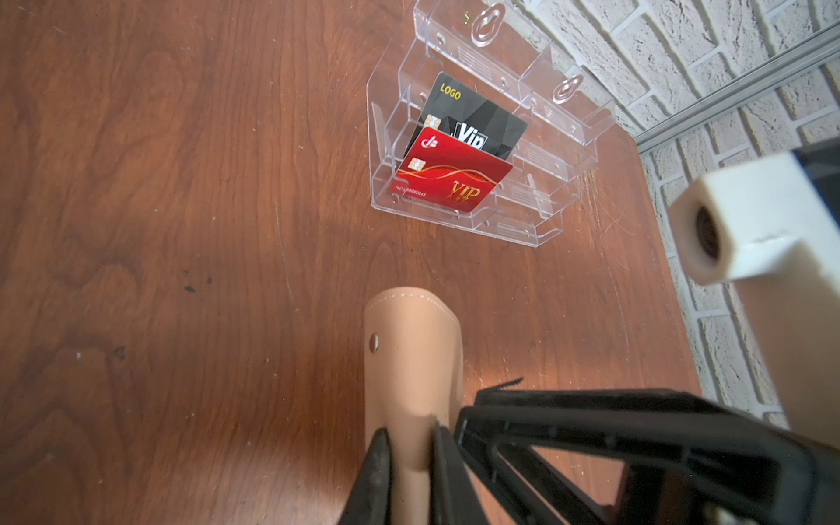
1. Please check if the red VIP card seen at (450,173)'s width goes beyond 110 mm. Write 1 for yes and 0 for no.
0
